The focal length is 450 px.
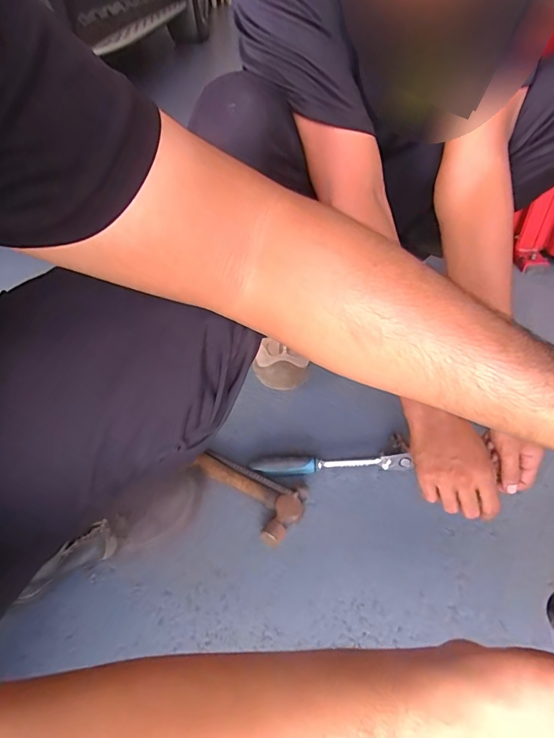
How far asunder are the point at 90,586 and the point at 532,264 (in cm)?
105.5

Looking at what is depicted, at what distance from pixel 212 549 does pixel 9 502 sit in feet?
1.075

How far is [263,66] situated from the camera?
49.9 cm

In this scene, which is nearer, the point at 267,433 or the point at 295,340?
the point at 295,340

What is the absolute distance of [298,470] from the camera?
66.6 cm

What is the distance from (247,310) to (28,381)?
17.9 centimetres

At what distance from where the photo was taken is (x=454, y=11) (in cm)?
64.7

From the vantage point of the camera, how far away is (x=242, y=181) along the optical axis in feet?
0.850

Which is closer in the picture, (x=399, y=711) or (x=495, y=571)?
(x=399, y=711)

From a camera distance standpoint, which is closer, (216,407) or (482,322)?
(482,322)

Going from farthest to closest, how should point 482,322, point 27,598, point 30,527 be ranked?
1. point 27,598
2. point 30,527
3. point 482,322

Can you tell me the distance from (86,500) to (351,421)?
48.5cm

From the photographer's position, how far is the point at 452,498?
548mm

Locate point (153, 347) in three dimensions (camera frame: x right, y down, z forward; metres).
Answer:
(-0.090, -0.015, 0.331)

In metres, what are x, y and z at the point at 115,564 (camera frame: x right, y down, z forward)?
(-0.208, 0.252, 0.585)

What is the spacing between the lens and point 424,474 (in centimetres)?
55.1

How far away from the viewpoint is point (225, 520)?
0.631 meters

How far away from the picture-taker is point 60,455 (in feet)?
1.103

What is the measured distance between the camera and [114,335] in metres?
0.333

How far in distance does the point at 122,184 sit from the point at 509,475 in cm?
55.8

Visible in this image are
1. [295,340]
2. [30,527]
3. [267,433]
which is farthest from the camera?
[267,433]

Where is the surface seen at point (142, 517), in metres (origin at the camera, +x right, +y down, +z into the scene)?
(-0.170, 0.187, 0.571)

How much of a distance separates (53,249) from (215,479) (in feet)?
1.588
